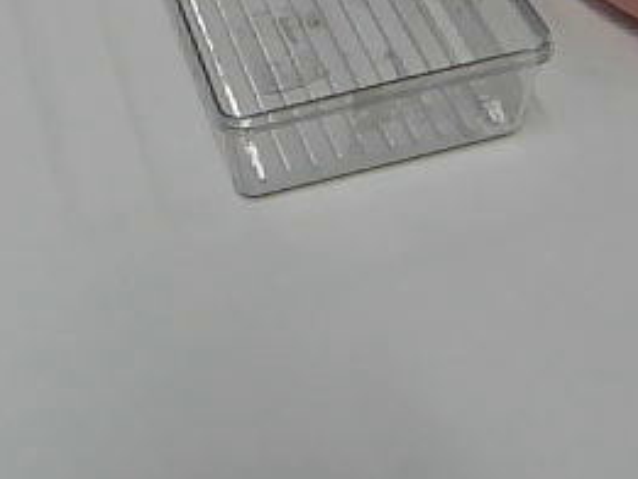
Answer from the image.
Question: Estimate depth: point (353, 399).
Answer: 41.7 centimeters

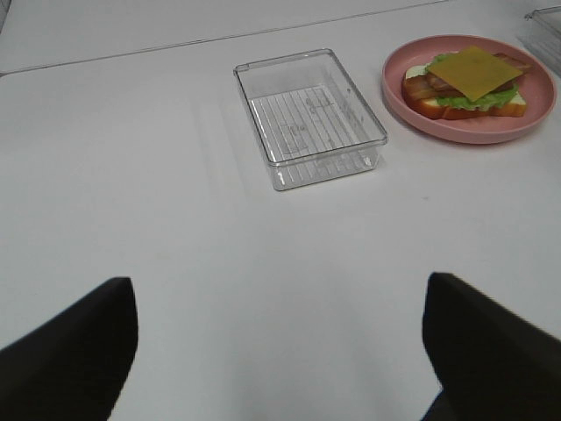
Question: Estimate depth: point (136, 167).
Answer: 51.0 centimeters

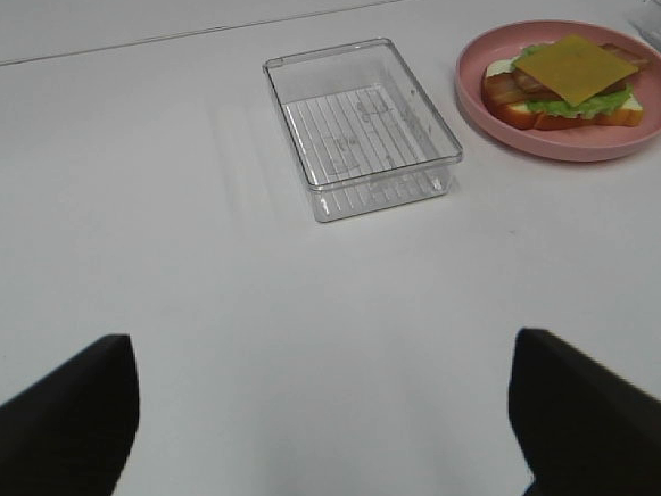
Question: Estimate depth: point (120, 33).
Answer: 67.7 centimeters

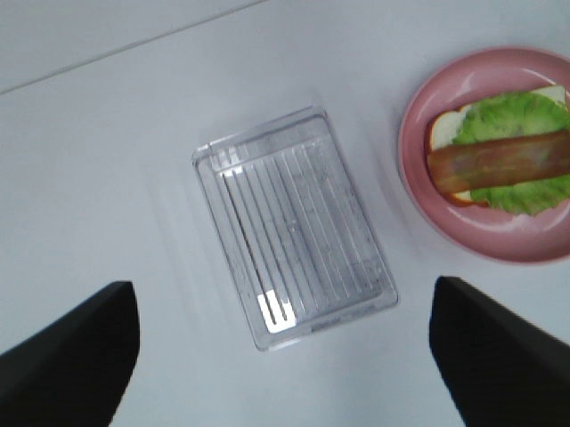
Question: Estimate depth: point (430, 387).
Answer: 40.5 centimeters

